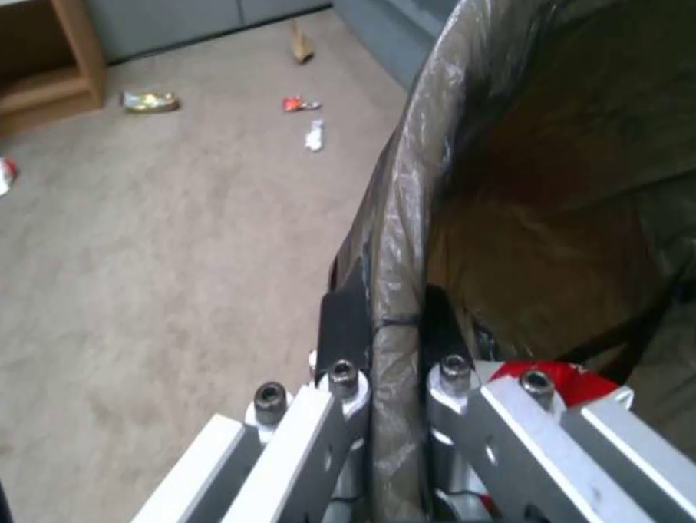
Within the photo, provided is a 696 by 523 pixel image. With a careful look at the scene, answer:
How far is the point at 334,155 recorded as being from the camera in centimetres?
100.6

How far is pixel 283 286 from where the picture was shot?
73.1cm

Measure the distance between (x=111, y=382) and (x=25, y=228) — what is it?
55.3 cm

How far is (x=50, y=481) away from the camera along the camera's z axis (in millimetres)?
531

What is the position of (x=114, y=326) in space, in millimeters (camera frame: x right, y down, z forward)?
(-436, 91, 697)

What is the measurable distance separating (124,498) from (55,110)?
1165mm

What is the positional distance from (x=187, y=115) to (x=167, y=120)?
0.062m

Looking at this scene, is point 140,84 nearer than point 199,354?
No

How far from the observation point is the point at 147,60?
1.487 meters

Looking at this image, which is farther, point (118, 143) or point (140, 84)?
point (140, 84)

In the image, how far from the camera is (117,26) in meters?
1.439

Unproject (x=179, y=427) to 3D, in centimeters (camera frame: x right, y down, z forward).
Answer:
(-25.7, 19.0, 56.9)

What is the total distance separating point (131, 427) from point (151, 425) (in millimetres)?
31

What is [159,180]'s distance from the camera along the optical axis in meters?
0.985

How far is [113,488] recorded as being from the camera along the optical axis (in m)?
0.521

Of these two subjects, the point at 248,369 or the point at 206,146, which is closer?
the point at 248,369

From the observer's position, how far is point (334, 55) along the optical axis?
4.570 feet

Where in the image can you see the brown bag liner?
(396, 242)
